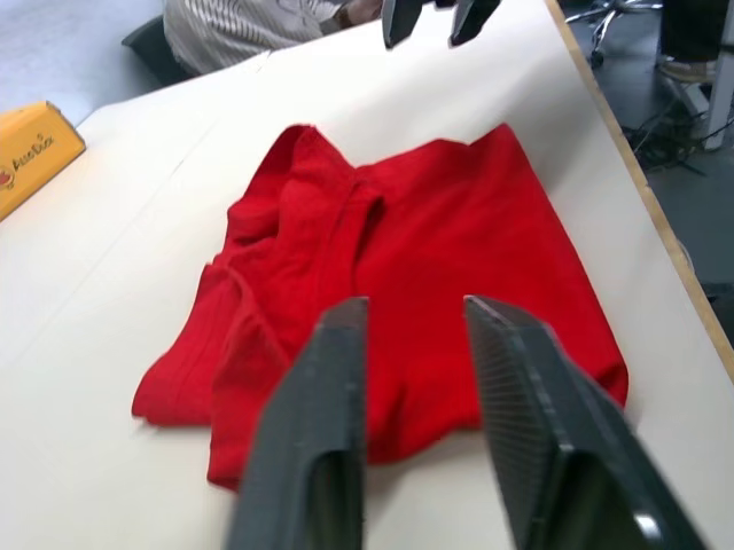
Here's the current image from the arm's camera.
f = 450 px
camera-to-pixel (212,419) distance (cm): 18.3
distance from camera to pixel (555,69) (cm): 36.6
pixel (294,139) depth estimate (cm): 33.7
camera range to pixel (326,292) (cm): 22.7
